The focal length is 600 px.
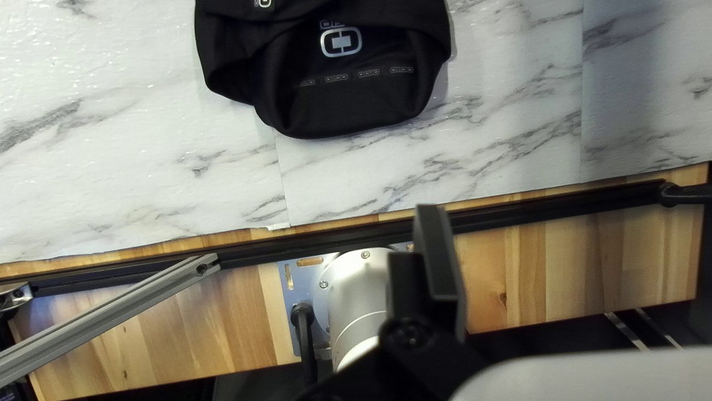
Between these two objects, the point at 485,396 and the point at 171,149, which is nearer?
the point at 485,396

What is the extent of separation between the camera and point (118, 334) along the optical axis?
0.648 meters

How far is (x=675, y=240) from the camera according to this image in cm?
66.1

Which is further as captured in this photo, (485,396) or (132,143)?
(132,143)

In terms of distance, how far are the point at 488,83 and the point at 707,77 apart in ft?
0.731

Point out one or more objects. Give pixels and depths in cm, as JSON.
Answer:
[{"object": "wooden strip", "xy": [557, 269], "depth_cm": 66.2}]

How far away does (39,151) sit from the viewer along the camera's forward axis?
0.564m

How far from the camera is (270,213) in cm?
60.4

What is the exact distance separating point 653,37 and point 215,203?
1.492ft

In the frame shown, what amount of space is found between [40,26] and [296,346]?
403mm

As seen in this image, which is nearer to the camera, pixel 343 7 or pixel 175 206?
pixel 343 7

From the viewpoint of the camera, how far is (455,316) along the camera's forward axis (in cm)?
10.9

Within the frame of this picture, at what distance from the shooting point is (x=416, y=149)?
1.949 feet

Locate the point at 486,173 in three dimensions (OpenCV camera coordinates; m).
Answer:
(0.134, -0.028, 0.609)

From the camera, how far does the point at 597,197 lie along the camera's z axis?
0.624m

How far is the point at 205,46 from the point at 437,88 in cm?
21.6

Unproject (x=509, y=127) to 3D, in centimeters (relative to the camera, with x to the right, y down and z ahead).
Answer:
(15.2, -7.2, 59.4)

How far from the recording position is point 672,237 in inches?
25.94
